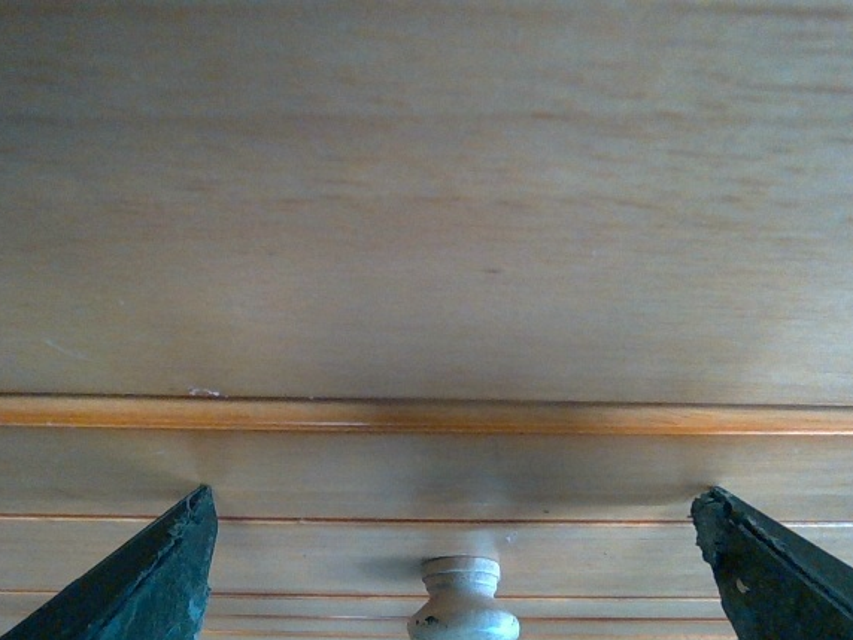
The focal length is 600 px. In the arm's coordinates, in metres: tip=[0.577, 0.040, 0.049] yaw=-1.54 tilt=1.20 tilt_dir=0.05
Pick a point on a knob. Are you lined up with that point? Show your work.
Knob: pixel (463, 616)
Spot straight below the gripper: (445, 498)
Gap right in the picture ≈ 0.005 m
Gap up in the picture ≈ -0.008 m
Picture right, in the arm's axes = (cos(yaw), sin(yaw)) = (cos(-1.54), sin(-1.54)) = (0.031, -1.000)
Picture up, in the arm's axes = (-sin(yaw), cos(yaw)) = (1.000, 0.031)
Move = gap right · picture right + gap up · picture up = 0.005 · (0.031, -1.000) + (-0.008) · (1.000, 0.031) = (-0.008, -0.005) m
Goal = tip + move = (0.577, 0.040) + (-0.008, -0.005) = (0.569, 0.035) m
Distance to move = √((-0.008)² + (-0.005)²) = 0.009 m
Lined up (within 0.02 m)? 0.009 < 0.02, so yes
